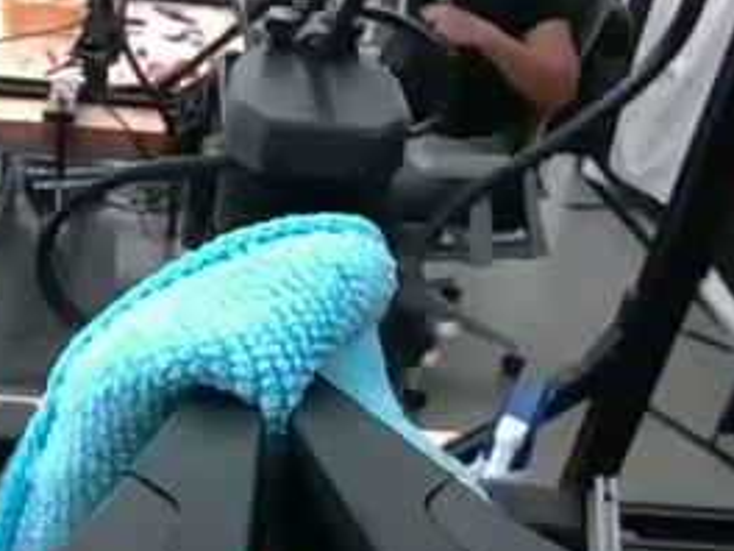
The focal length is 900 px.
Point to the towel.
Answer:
(237, 313)

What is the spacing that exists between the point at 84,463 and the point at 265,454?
0.071ft

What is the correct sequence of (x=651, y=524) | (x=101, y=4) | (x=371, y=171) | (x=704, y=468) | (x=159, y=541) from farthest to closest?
(x=704, y=468)
(x=101, y=4)
(x=651, y=524)
(x=371, y=171)
(x=159, y=541)

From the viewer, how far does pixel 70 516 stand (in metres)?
0.095

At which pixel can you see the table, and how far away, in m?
(9, 115), 1.635 m

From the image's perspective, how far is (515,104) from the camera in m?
2.338

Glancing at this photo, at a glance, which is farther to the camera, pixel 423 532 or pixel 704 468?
pixel 704 468

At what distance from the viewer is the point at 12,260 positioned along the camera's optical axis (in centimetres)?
263.6

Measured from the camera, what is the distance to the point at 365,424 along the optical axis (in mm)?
87

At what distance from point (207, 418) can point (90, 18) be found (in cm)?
185.6

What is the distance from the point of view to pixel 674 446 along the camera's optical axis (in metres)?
2.615

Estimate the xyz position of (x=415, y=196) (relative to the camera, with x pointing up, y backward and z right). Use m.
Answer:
(0.201, -2.340, 0.112)

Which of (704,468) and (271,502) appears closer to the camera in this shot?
(271,502)

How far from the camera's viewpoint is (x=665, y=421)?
105.83 inches

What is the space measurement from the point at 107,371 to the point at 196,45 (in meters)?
2.077

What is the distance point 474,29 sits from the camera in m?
2.217

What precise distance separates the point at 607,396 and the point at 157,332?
790 mm

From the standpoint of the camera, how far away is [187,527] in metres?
0.065

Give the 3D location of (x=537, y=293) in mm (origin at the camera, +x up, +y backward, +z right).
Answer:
(-59, -3192, 551)
